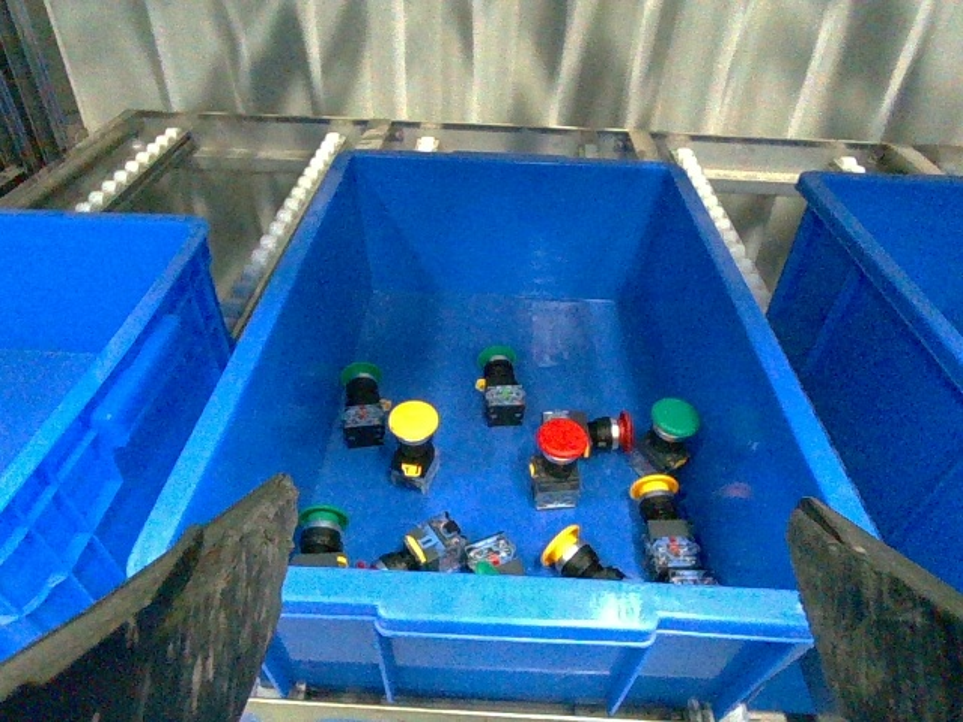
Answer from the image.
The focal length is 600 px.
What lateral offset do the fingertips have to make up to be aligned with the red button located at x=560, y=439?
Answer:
For the red button located at x=560, y=439: 53 mm right.
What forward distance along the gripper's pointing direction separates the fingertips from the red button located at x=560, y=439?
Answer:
Close to 297 mm.
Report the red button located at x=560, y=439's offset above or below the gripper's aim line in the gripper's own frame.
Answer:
For the arm to point straight at the red button located at x=560, y=439, its up/down shift in the tool frame is 209 mm down.
